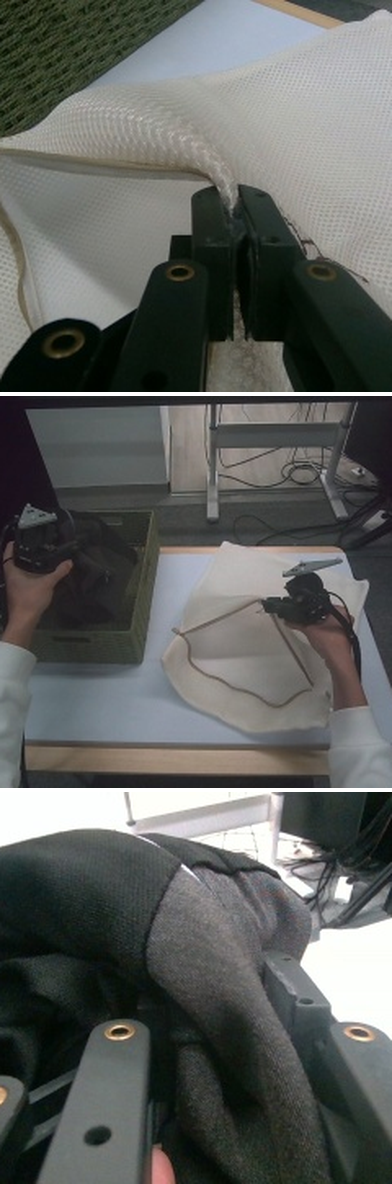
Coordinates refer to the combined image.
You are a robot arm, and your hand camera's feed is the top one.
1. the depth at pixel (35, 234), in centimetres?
24.8 centimetres
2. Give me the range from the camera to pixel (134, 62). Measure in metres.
0.358 metres
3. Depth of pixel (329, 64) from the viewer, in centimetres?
31.6 centimetres
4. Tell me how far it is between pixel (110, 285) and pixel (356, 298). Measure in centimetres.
20.3 centimetres
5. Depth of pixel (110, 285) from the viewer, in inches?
9.5 inches
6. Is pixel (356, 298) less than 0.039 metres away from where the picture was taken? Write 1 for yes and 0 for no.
0
